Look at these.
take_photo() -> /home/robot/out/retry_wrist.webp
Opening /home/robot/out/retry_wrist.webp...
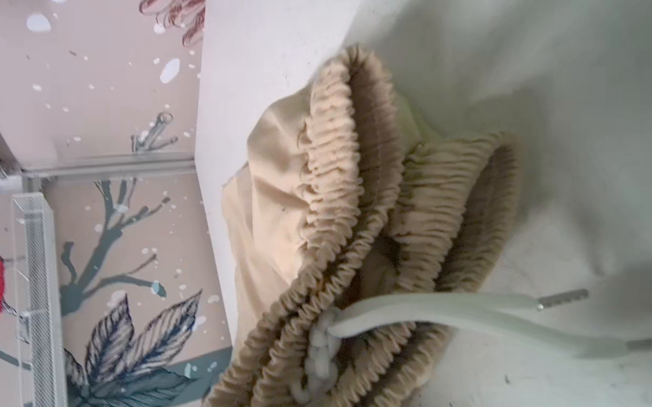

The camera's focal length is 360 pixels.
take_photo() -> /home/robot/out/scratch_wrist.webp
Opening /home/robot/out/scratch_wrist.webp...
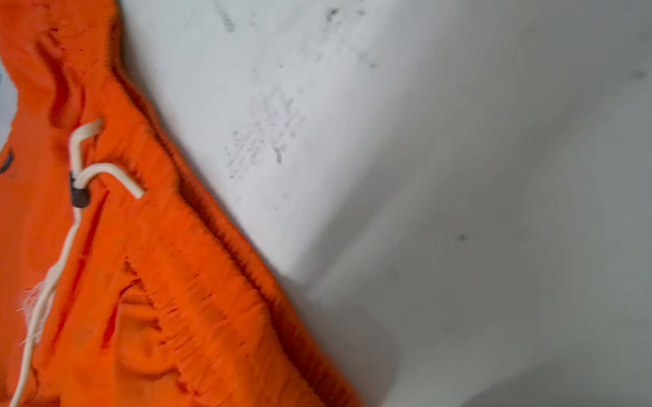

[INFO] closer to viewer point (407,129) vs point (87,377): point (407,129)
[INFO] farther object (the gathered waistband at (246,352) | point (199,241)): point (199,241)
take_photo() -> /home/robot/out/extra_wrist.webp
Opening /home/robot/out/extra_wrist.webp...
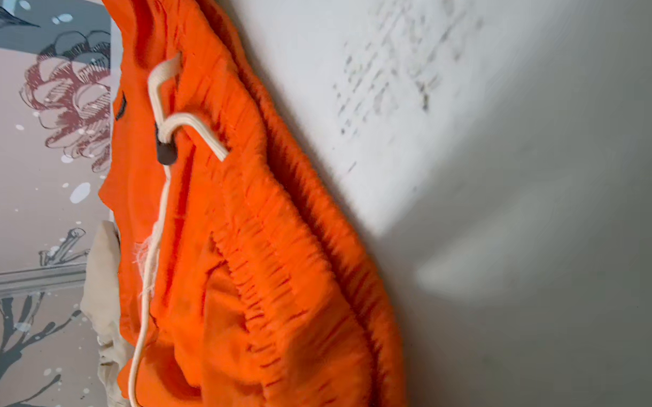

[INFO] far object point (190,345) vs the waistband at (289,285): point (190,345)
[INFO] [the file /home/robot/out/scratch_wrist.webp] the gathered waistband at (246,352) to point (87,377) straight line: 16.4 cm
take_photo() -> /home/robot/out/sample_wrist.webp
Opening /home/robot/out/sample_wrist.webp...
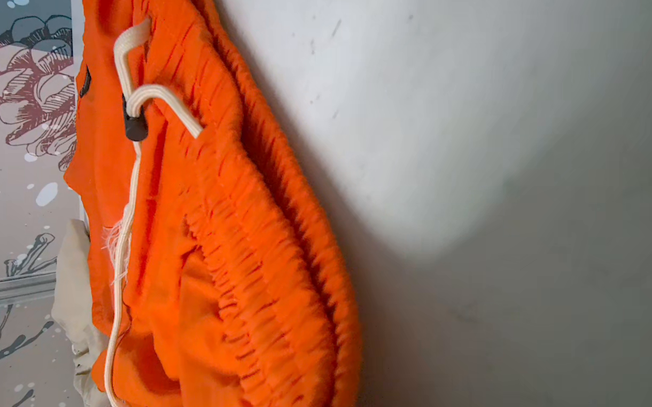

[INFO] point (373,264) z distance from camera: 9.0 cm
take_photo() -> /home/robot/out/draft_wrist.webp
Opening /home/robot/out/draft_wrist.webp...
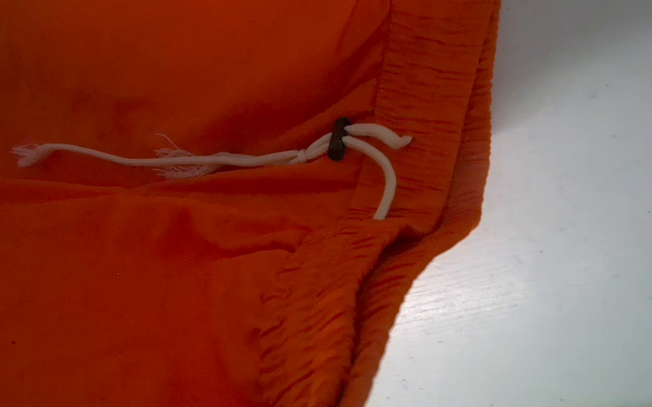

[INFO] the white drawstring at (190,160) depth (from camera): 23.8 cm
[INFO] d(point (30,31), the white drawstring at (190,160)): 17.4 cm
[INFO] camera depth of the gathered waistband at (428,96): 18.1 cm
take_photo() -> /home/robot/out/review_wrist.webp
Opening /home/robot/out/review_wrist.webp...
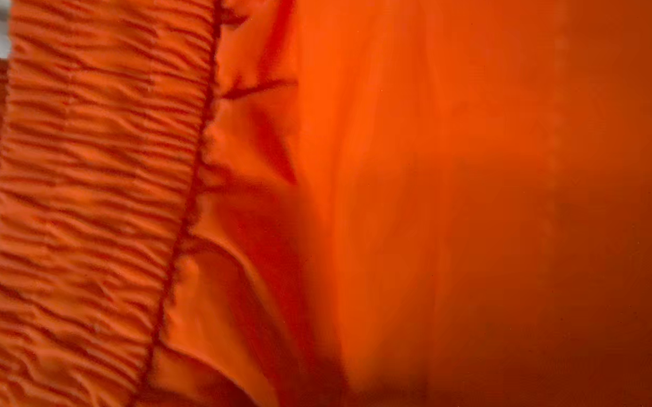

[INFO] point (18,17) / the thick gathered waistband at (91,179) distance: 3.9 cm
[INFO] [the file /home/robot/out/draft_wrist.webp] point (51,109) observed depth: 29.1 cm
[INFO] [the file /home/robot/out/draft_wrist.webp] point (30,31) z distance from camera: 28.2 cm
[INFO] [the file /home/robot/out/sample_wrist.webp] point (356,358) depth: 8.2 cm
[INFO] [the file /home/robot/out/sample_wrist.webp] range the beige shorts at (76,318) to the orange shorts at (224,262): 63.8 cm
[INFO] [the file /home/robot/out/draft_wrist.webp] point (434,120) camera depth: 18.0 cm
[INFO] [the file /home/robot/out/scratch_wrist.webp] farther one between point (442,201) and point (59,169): point (59,169)
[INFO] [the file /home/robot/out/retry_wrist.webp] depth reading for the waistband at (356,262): 11.4 cm
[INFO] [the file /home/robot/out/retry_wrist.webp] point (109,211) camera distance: 84.2 cm
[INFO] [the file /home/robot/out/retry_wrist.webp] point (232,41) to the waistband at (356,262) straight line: 42.0 cm
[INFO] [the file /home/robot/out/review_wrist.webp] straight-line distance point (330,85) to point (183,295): 6.1 cm
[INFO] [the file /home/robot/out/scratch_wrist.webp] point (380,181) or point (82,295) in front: point (380,181)
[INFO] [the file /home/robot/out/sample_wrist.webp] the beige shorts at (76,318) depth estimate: 58.3 cm
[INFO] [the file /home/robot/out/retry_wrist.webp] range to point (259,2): 35.8 cm
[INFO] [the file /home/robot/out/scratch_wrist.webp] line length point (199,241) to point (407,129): 9.3 cm
